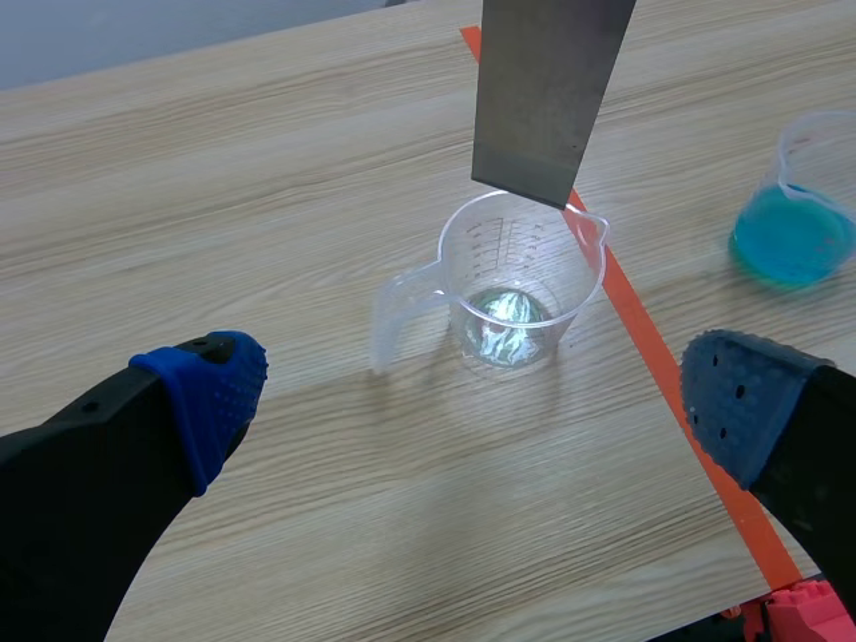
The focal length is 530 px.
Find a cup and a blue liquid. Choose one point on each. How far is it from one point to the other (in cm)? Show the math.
Cup: pixel (518, 266), depth ≈ 37.0 cm
Blue liquid: pixel (792, 240), depth ≈ 34.6 cm
Offset across the image ≈ 18.0 cm
Depth offset = 37.0 − 34.6 = 2.4 cm
Straight-line distance = √(offset across the image² + depth offset²) = √(18.0² + 2.4²) = 18.2 cm
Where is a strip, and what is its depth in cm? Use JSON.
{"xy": [780, 571], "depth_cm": 29.4}
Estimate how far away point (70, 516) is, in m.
0.067
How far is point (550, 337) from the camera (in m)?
0.319
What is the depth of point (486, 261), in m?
0.366
